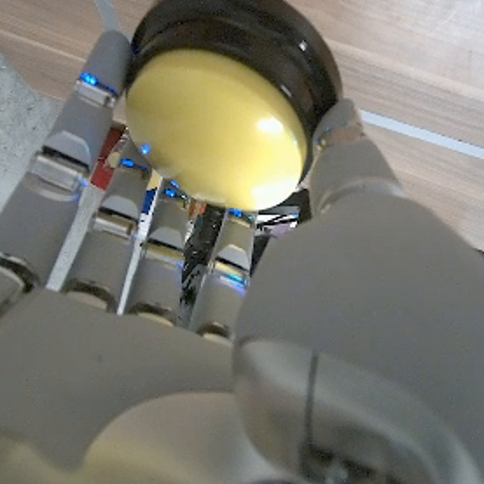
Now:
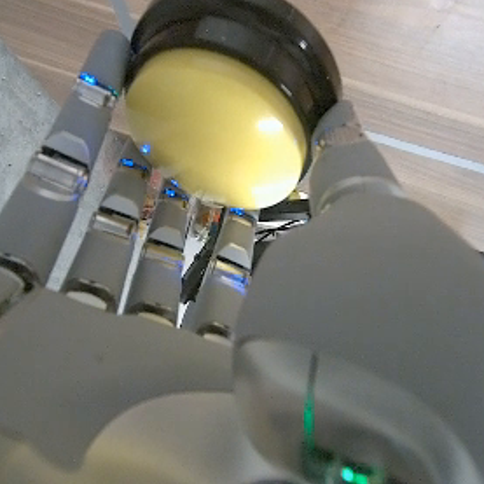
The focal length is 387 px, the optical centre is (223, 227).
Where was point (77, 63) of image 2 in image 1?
[41, 30]
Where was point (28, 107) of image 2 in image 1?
out of view
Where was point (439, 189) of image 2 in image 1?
[446, 182]
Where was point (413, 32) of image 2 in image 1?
out of view
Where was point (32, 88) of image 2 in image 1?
out of view
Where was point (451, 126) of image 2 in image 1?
[471, 108]
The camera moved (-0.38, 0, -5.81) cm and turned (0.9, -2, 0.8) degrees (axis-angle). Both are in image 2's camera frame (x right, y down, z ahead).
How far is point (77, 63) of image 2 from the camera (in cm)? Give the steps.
Same point in image 1: (41, 30)
Lens distortion: small, but non-square pixels can throw off triangulation
Estimated depth ≈ 53.1 cm
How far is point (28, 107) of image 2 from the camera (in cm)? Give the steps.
Same point in image 1: out of view, so can't triangulate
Estimated depth ≈ 65.7 cm
